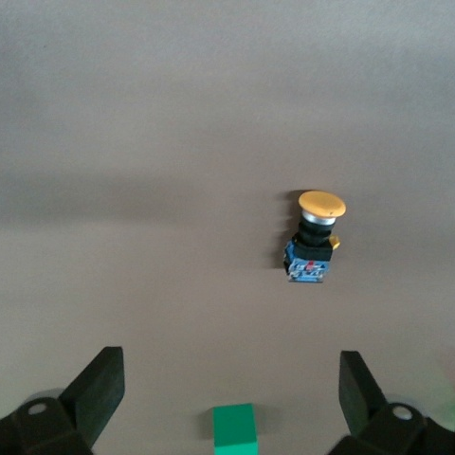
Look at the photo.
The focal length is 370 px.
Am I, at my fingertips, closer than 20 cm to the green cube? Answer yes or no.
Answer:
No.
